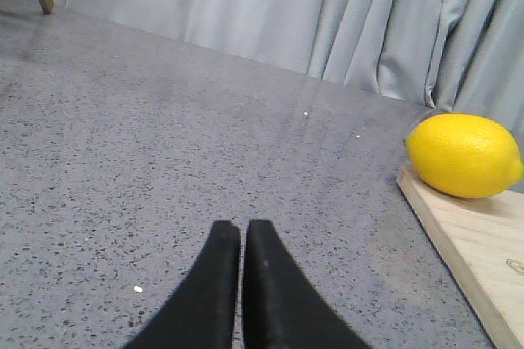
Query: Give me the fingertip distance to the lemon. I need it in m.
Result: 0.314 m from the fingertips.
